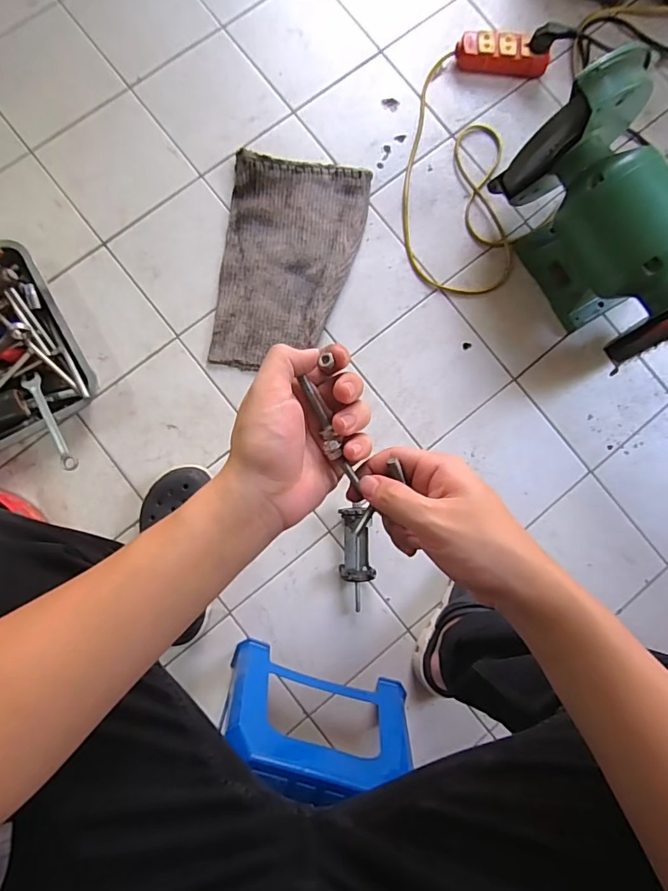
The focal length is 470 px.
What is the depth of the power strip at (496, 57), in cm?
82.0
